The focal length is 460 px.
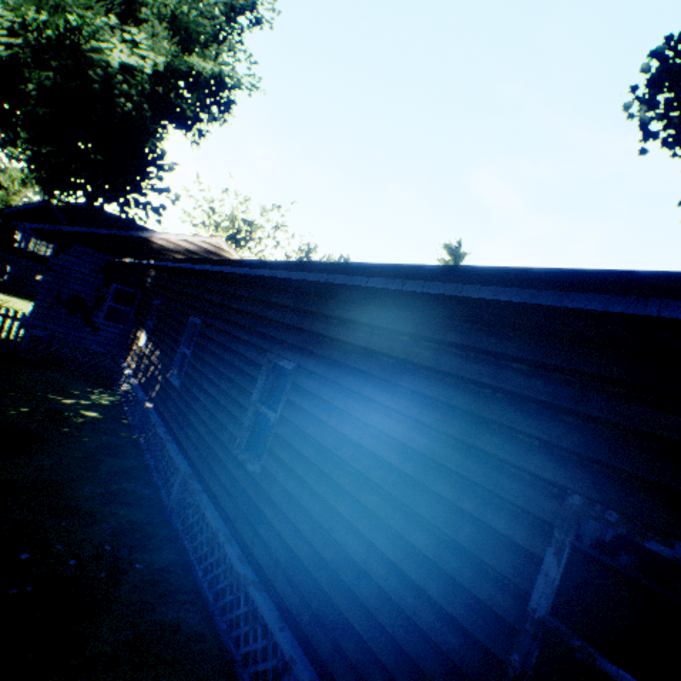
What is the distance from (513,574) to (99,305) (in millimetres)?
18762

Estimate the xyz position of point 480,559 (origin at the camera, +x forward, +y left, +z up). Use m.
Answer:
(3.02, -0.98, -1.52)

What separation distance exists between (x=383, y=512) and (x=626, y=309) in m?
2.98

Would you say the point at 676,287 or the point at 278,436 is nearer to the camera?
the point at 676,287

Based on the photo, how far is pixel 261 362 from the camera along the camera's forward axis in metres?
7.07

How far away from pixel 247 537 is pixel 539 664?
402cm

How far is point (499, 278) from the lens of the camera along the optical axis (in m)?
1.97

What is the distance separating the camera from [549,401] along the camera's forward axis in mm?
2956

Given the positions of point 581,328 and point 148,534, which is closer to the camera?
point 581,328

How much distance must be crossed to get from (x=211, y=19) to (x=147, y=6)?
13.7 ft

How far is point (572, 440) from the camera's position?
274 centimetres

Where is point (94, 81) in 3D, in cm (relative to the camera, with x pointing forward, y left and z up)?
(2750, 1361, 1440)

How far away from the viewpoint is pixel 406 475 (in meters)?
3.84

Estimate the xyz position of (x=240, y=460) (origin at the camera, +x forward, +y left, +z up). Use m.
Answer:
(6.67, 1.43, -1.75)

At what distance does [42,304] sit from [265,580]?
16.2m

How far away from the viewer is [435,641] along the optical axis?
3.12 meters

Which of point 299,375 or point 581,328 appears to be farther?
point 299,375

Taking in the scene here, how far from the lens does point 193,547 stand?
738 cm

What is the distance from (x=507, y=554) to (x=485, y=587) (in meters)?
0.29

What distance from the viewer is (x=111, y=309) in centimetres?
2760

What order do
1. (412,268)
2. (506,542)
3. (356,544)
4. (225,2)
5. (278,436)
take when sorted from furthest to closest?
(225,2) > (278,436) > (356,544) > (506,542) > (412,268)

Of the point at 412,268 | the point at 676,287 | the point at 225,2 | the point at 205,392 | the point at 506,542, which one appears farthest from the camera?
the point at 225,2

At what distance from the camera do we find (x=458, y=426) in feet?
11.6
